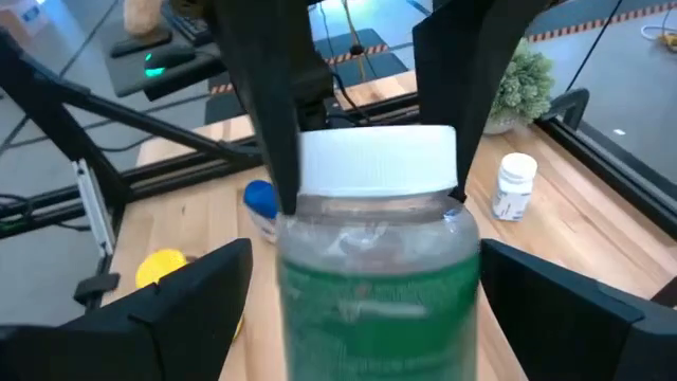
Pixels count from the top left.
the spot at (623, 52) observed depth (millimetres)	2126
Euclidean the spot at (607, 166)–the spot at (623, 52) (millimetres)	2329
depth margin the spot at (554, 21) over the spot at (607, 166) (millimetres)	2013
